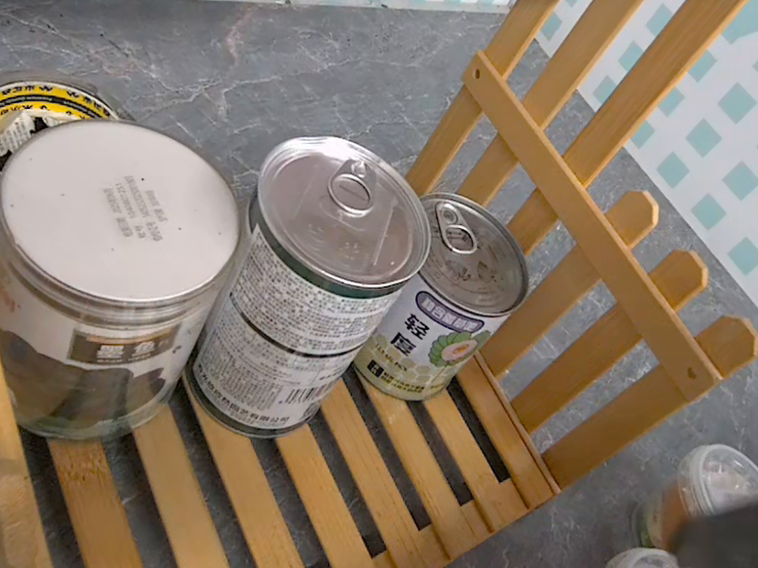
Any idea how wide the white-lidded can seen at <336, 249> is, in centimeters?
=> roughly 5.9 centimeters
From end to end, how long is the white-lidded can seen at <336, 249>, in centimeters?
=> Best guess, 13.4 centimeters.
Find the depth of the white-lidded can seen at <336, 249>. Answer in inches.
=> Estimated at 10.4 inches.
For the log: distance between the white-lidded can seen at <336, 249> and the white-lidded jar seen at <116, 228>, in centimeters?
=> That's roughly 7.9 centimeters.
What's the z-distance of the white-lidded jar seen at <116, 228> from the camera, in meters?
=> The white-lidded jar seen at <116, 228> sits about 0.245 meters away.
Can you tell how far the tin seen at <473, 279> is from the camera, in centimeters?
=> It's roughly 35.2 centimeters from the lens.
